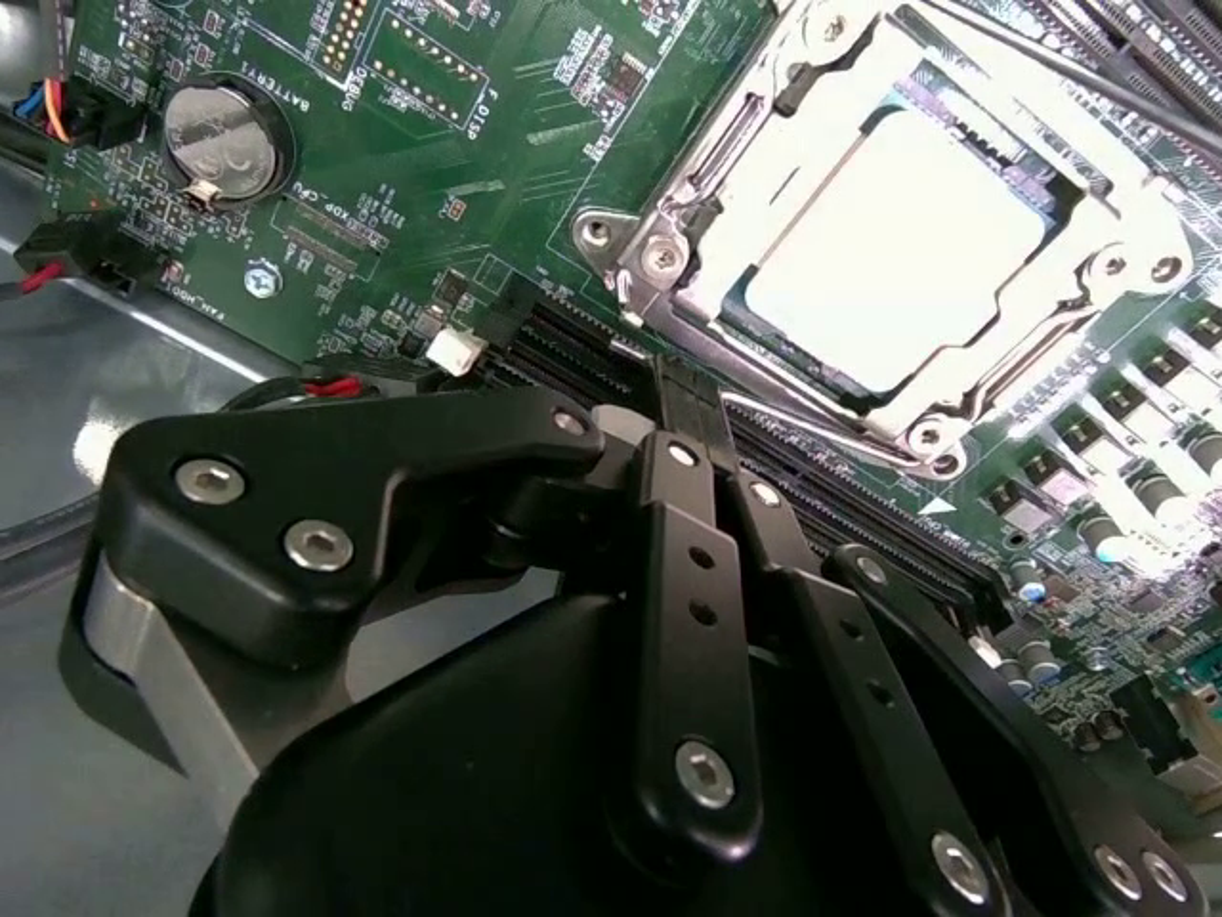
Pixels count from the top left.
**Question:** Quick check: width of the coin battery located at column 228, row 140? Give it in cm.
**Answer:** 2.3 cm

**Question:** Could you work out the distance between the coin battery located at column 228, row 140 and the cpu cover located at column 659, row 249? Give it in cm.
**Answer:** 8.1 cm

